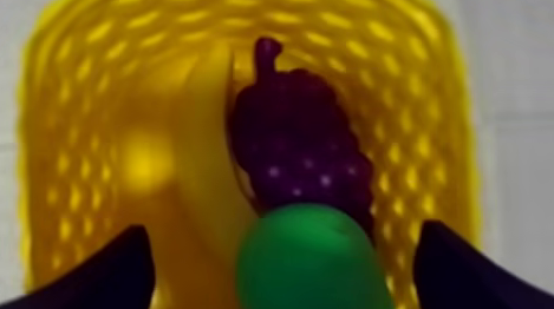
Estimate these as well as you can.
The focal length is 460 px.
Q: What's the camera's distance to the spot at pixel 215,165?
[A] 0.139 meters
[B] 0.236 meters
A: B
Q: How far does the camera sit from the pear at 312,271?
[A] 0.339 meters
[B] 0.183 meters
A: B
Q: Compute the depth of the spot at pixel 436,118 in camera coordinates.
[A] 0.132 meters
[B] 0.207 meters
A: B
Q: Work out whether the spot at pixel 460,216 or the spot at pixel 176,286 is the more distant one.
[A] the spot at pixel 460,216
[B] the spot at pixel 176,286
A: B
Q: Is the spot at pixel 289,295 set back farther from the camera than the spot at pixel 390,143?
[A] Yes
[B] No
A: B
